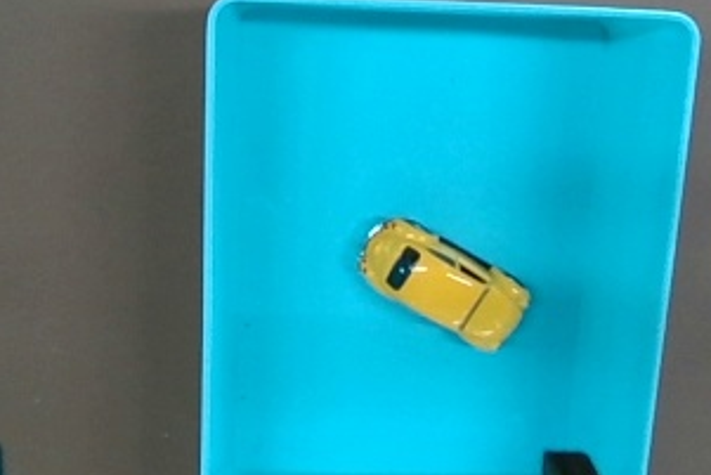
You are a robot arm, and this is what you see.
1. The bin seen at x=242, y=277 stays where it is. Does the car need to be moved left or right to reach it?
left
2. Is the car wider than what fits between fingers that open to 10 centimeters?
no
